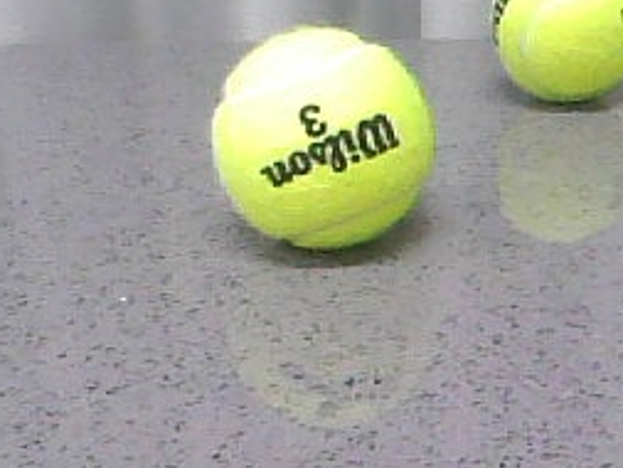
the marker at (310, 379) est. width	Marker not found
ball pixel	(321, 136)
